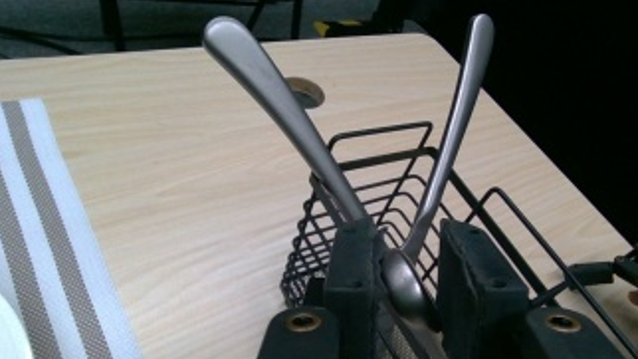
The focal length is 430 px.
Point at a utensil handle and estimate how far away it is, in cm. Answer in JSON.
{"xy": [230, 44], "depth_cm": 16.2}
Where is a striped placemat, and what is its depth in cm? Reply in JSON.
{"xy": [24, 239], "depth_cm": 27.1}
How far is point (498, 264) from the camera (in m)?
0.086
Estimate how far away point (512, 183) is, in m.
0.454
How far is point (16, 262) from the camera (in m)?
0.262
